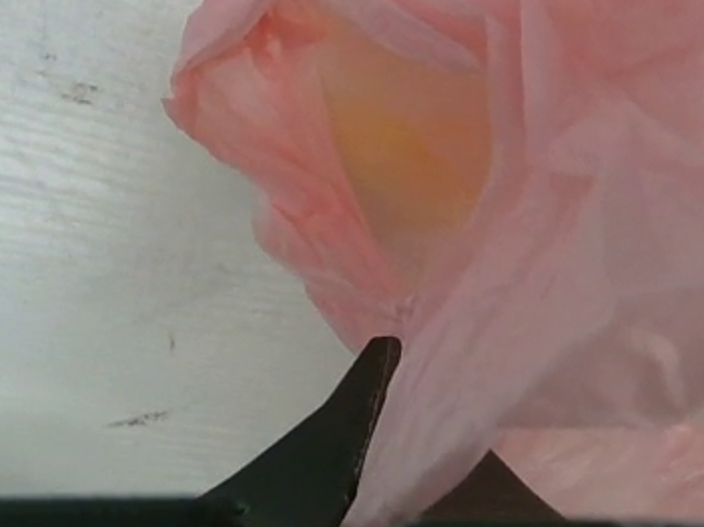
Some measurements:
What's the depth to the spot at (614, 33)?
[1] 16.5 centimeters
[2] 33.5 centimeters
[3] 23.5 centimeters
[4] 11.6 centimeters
[3]
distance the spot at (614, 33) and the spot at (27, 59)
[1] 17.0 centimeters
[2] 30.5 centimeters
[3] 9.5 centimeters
[1]
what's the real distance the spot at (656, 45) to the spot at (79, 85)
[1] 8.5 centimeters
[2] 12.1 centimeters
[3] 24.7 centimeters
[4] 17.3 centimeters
[4]
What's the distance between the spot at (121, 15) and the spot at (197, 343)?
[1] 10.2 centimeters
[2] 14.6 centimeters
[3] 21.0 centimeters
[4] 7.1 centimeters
[1]
